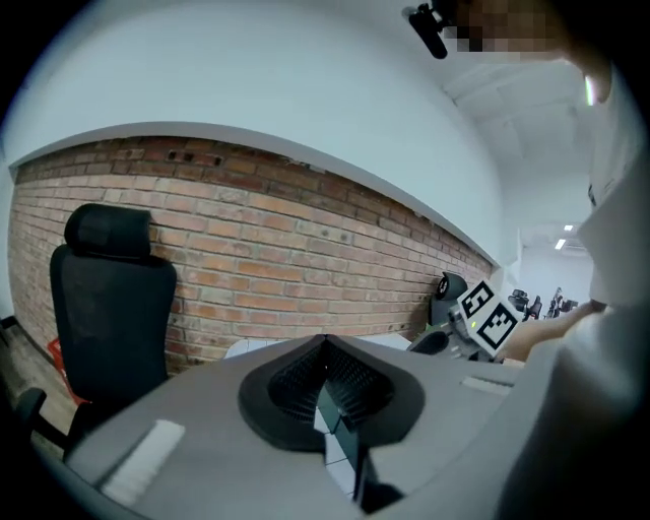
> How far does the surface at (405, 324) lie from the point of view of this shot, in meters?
That's 0.818m.
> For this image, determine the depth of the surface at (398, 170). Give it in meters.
Maybe 0.529m.
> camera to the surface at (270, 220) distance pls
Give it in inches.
Roughly 20.1in.
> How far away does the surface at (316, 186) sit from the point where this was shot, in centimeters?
It's roughly 55.7cm from the lens.
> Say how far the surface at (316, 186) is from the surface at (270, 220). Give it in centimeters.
It comes to 22.0cm.
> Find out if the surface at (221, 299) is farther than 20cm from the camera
Yes.
